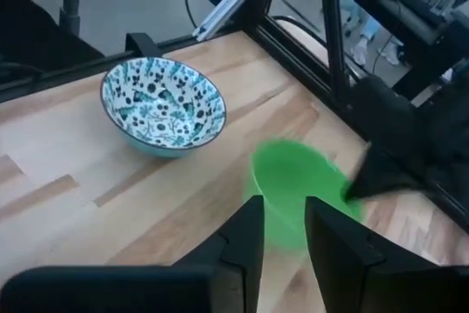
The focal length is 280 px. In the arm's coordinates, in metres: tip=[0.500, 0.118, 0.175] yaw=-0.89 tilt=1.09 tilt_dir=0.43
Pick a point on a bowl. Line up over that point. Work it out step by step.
Bowl: at (163, 103)
Spot straight below the gripper: (179, 302)
Offset right in the picture ≈ -0.058 m
Offset up in the picture ≈ 0.202 m
Picture right, in the arm's axes = (cos(yaw), sin(yaw)) = (cos(-0.89), sin(-0.89)) = (0.629, -0.777)
Picture up, in the arm's axes = (-sin(yaw), cos(yaw)) = (0.777, 0.629)
Move = offset right × picture right + offset up × picture up = -0.058 × (0.629, -0.777) + 0.202 × (0.777, 0.629) = (0.120, 0.172) m
New position = tip + move = (0.500, 0.118) + (0.120, 0.172) = (0.620, 0.290) m
Length of the move = √(0.120² + 0.172²) = 0.210 m
Lined up to begin with (within 0.02 m)? 0.210 ≥ 0.02, so no
